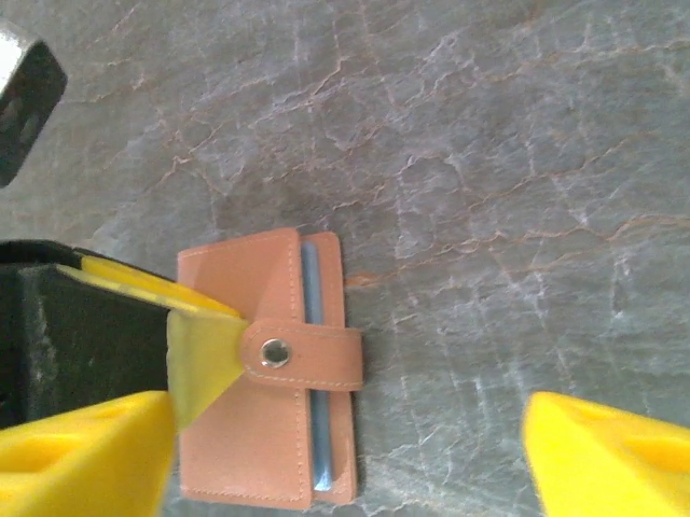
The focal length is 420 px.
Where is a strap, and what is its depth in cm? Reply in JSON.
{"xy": [325, 354], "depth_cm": 15.0}
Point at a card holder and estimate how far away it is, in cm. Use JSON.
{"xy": [245, 451], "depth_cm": 16.7}
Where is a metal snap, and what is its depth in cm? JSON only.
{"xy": [274, 350], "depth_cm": 14.4}
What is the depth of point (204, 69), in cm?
22.6
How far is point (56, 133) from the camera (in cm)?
29.3
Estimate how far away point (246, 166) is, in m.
0.204
